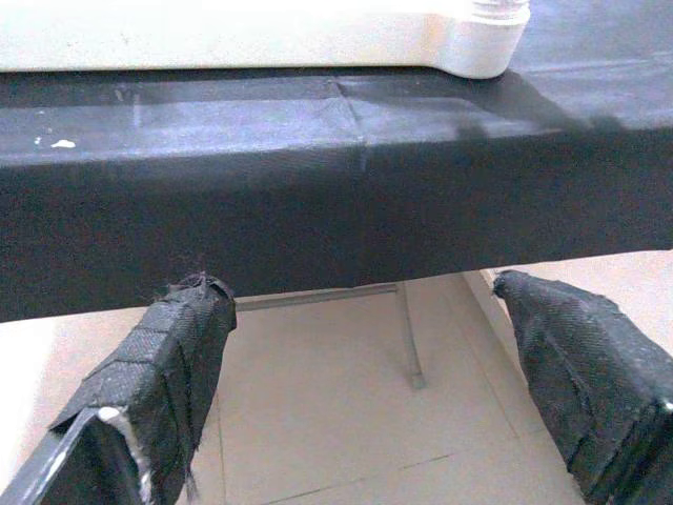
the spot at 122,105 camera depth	8.1 inches
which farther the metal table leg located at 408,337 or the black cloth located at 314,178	The metal table leg
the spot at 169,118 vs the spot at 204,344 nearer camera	The spot at 204,344
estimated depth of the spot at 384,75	9.4 inches
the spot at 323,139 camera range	7.8 inches
